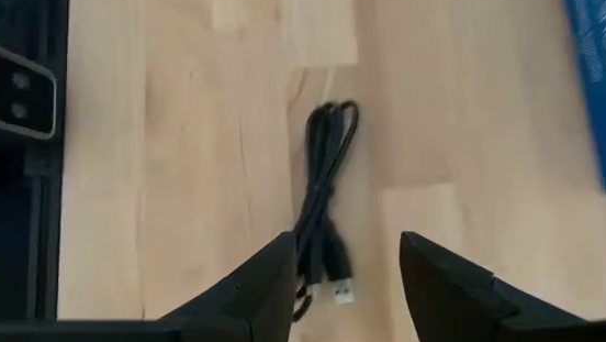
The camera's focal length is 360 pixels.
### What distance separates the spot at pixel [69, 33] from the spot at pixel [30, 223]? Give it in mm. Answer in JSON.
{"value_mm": 129}

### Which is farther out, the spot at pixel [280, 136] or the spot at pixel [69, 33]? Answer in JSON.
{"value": "spot at pixel [69, 33]"}

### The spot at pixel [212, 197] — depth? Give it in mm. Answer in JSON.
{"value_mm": 212}

